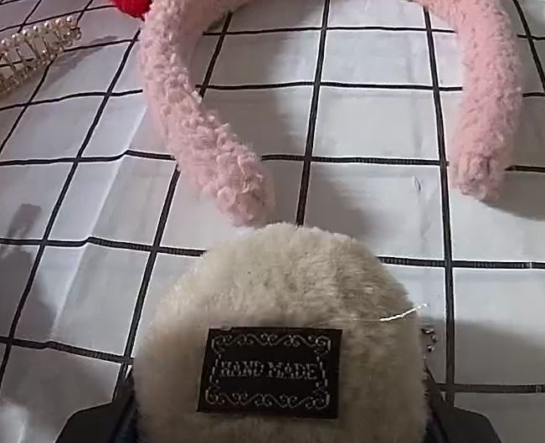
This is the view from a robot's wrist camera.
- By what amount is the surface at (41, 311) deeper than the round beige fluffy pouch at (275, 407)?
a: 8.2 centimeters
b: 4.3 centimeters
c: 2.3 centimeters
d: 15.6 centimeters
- a
